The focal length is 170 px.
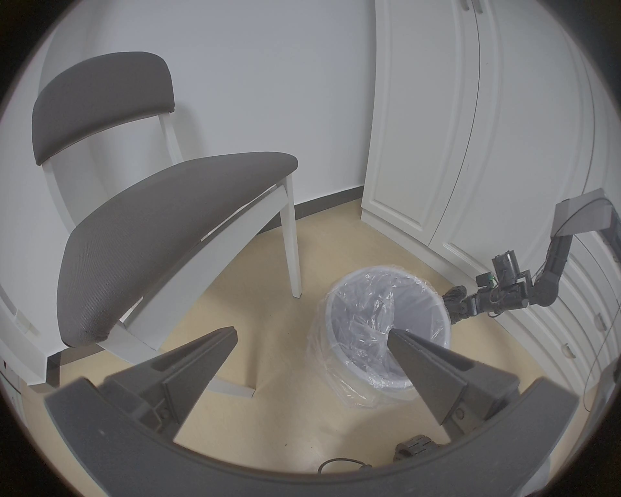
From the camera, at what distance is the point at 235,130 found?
1.674ft

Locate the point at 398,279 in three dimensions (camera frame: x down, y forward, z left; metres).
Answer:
(0.065, 0.326, -0.190)

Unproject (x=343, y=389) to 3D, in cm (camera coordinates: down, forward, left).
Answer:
(23.5, 22.4, -5.7)

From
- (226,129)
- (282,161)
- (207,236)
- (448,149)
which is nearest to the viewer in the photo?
(207,236)

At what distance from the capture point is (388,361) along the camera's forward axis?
0.863ft

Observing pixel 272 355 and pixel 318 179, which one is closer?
pixel 272 355

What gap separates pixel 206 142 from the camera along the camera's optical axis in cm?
47.8

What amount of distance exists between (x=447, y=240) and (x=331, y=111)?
774 mm

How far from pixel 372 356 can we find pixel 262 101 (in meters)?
0.831

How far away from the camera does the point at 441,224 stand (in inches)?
20.63

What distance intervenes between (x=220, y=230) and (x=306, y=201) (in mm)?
788

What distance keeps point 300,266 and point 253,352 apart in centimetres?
36.4

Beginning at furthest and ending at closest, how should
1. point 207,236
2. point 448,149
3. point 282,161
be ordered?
point 448,149 → point 282,161 → point 207,236

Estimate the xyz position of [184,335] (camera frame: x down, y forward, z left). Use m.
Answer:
(0.287, 0.435, 0.417)

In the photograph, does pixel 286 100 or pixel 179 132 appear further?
pixel 286 100

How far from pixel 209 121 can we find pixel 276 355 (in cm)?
79.6

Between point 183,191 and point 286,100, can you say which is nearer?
point 183,191

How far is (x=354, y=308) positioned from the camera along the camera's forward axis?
30.8 cm

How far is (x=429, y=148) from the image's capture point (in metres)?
0.447

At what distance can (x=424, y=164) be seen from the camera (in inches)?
19.32

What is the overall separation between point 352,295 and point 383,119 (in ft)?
2.273

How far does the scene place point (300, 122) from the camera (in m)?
0.622

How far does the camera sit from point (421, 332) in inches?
10.47
